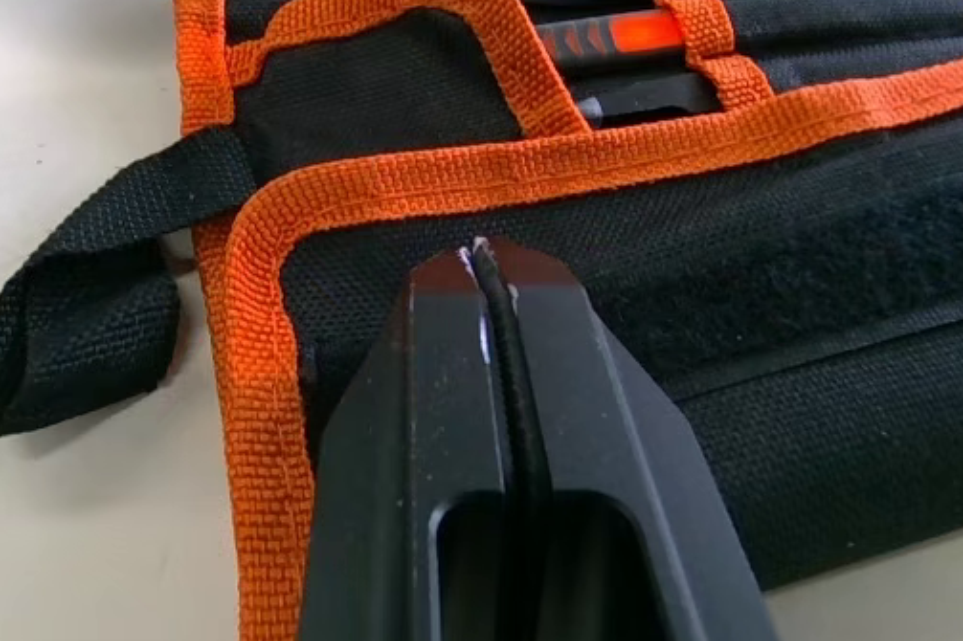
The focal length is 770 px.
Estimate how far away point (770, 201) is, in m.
0.115
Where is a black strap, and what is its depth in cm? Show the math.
Location: (81, 330)
Endpoints: (58, 228), (173, 343)
Apparent size = √((173 - 58)² + (343 - 228)²) = 163 px
Physical size ≈ 2.5 cm
Distance from the camera = focal length · physical size / apparent size = 770 · 2.5 / 163 = 11.8 cm
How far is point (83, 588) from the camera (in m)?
0.097
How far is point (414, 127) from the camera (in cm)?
13.0
